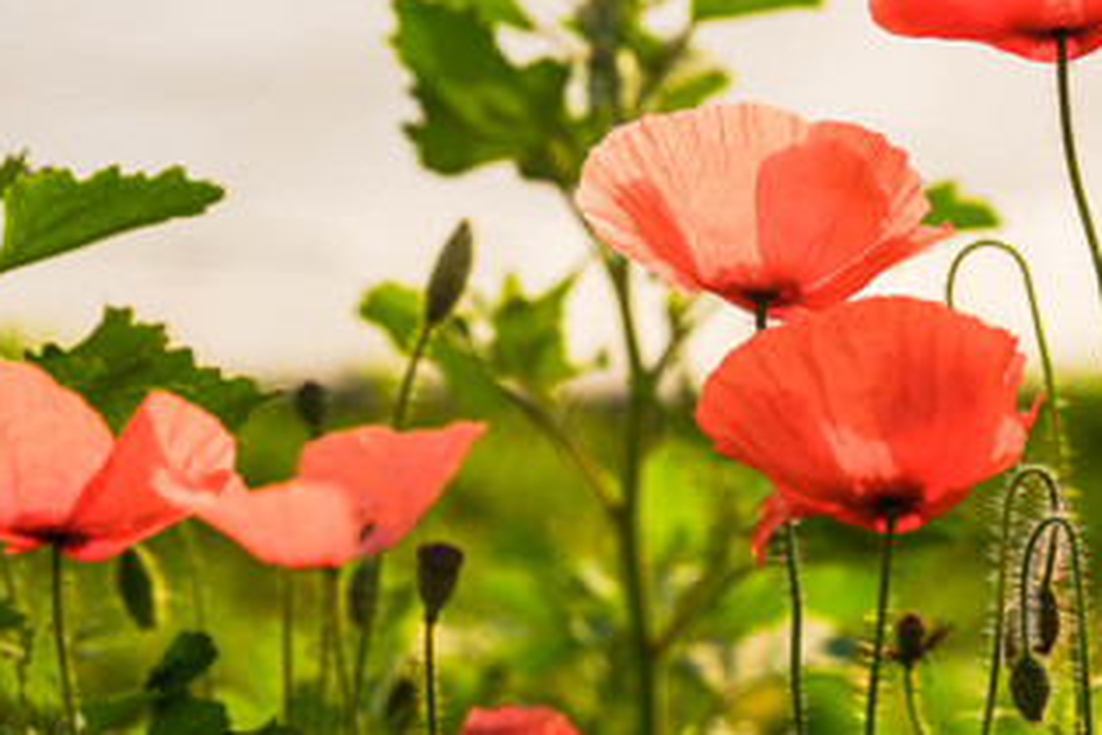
camera depth of the green leaf near (145, 372):
63.7 centimetres.
the green leaf near (145, 372) to the point at (36, 498) dist:
8.0 centimetres.
the point at (29, 435) depth:
55.6 centimetres.
